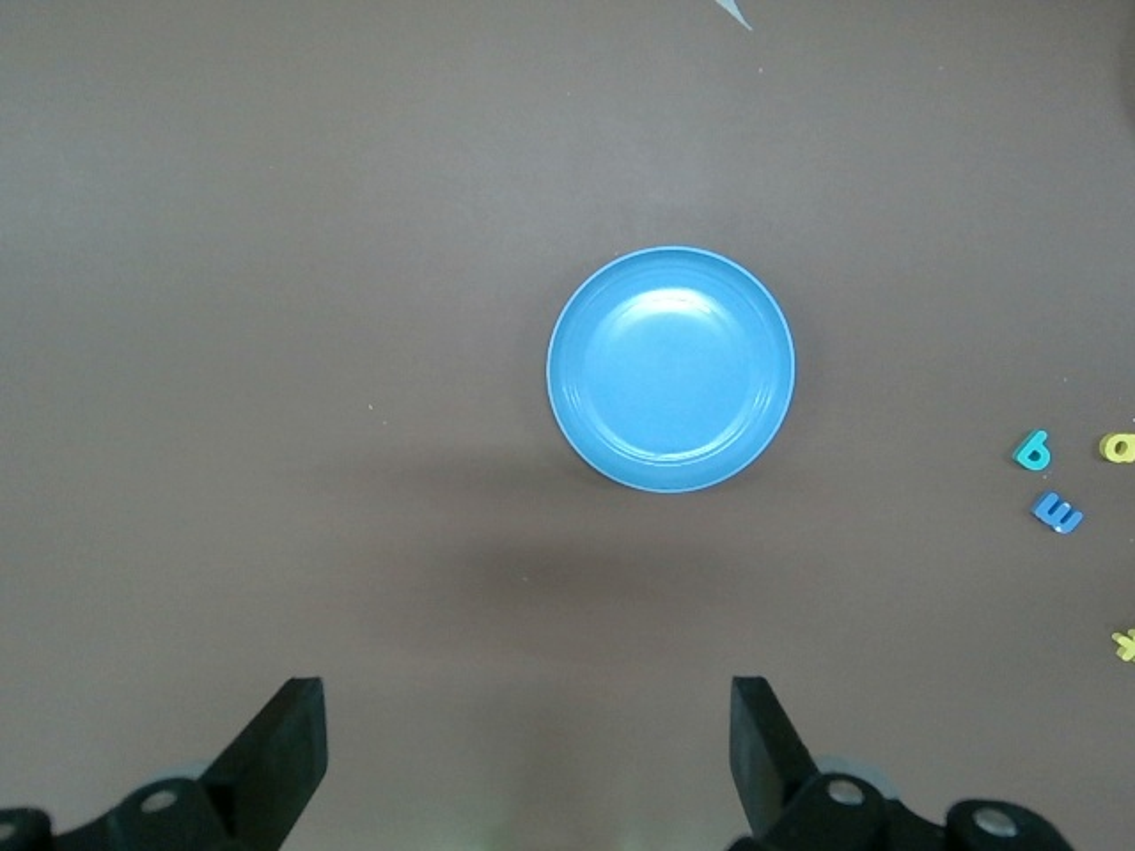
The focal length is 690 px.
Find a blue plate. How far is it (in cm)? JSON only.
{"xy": [671, 359], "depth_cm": 56.5}
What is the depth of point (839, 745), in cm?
62.4
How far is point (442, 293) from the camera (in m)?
0.567
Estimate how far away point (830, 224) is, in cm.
54.7
